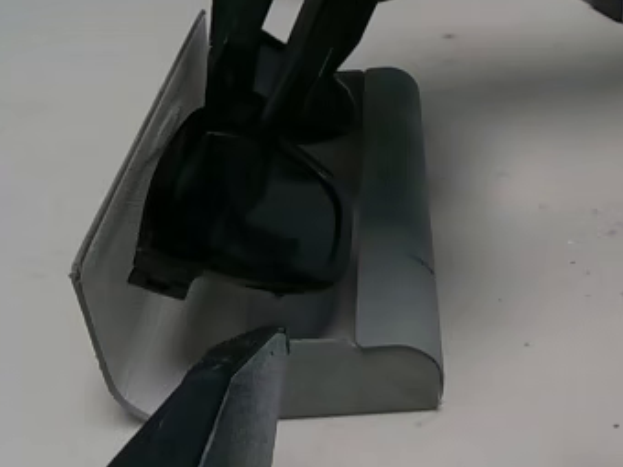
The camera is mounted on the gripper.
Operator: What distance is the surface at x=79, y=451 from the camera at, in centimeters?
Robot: 19.2 centimeters.
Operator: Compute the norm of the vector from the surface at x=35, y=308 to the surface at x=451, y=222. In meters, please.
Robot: 0.137 meters.
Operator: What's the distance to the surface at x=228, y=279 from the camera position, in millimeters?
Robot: 185 millimeters.
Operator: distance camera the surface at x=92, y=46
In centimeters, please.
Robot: 40.9 centimeters.
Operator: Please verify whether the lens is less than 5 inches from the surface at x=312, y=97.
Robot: No.
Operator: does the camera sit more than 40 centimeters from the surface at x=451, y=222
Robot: No.
